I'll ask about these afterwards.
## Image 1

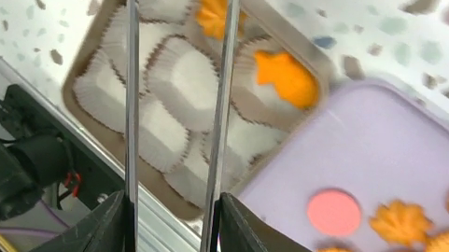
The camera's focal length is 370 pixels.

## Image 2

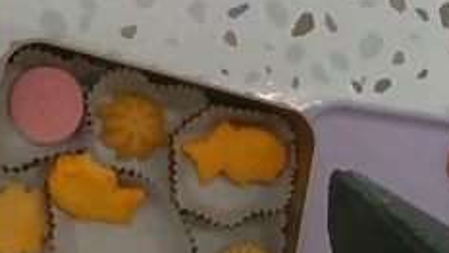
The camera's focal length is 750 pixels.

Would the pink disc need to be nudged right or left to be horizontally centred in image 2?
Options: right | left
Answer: right
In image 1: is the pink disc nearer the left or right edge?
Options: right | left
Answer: right
